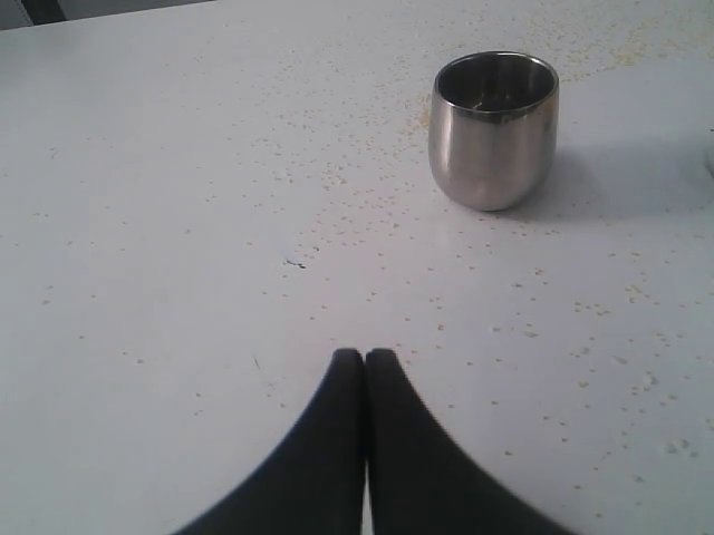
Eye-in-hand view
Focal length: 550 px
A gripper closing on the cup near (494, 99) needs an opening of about 70mm.
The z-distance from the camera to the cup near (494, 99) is 340mm.
